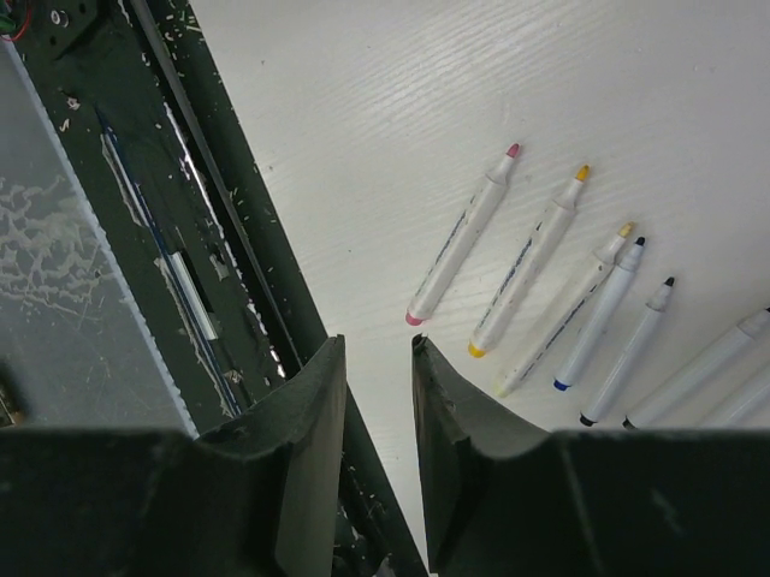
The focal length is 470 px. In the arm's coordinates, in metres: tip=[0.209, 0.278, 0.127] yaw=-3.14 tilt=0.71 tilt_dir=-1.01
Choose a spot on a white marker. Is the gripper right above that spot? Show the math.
White marker: pixel (472, 222)
Spot straight below the gripper: (471, 262)
Error right in the picture ≈ 0.001 m
Error up in the picture ≈ 0.023 m
Picture right, in the arm's axes = (cos(yaw), sin(yaw)) = (cos(-3.14), sin(-3.14)) = (-1.000, -0.002)
Picture up, in the arm's axes = (-sin(yaw), cos(yaw)) = (0.002, -1.000)
Move = error right × picture right + error up × picture up = 0.001 × (-1.000, -0.002) + 0.023 × (0.002, -1.000) = (-0.001, -0.023) m
Goal = tip + move = (0.209, 0.278) + (-0.001, -0.023) = (0.208, 0.255) m
Length of the move = √((-0.001)² + (-0.023)²) = 0.023 m
Lined up (within 0.02 m)? 0.023 ≥ 0.02, so no
